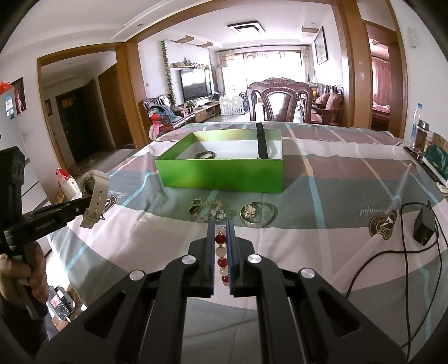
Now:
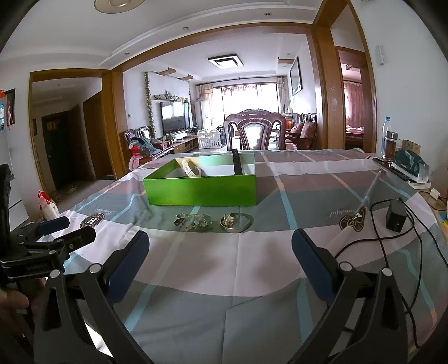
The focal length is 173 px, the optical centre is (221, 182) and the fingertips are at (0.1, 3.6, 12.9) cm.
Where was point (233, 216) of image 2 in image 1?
[255, 206]
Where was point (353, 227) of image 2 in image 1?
[383, 236]
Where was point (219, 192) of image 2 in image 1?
[240, 176]
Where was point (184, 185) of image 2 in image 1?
[201, 167]
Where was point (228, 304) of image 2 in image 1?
[240, 317]
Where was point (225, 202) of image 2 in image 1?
[246, 187]
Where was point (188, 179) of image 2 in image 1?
[204, 161]
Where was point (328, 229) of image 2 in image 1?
[358, 232]
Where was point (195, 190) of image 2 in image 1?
[212, 172]
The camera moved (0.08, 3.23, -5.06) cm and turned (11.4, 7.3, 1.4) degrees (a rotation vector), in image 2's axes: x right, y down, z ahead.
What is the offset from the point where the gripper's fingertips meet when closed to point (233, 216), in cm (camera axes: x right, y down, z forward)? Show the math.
In image 1: (255, 206)
Lens distortion: small
Without the rotation = (255, 206) rotated by (-11.4, -7.3, -1.4) degrees = (235, 241)
Shift in y = 241 - 216 = 25 px
Pixels from centre = 241 - 182 = 59 px
Depth = (focal length * move down - pixels from centre * move ahead) / shift = (173 * 3.23 - 59 * (-5.06)) / 25 = (558.79 - (-298.54)) / 25 = 857.33 / 25 = 34.3 cm
Right of the camera: about 2.3 cm
Down from the camera: about 6.9 cm
Offset = (right, down, depth) - fingertips = (2.3, 6.9, 34.3) - (0.1, 3.6, 12.9) = (2.2, 3.3, 21.4) cm
Would closing now pinch that exact spot? no
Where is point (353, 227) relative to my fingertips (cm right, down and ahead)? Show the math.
In image 1: (383, 236)
Lens distortion: too large to triangulate
Depth by eye: about 22.8 cm
Right of the camera: about 22.9 cm
Down from the camera: about 8.0 cm
Offset = (right, down, depth) - fingertips = (22.9, 8.0, 22.8) - (0.1, 3.6, 12.9) = (22.8, 4.4, 9.9) cm
Would closing now pinch that exact spot? no
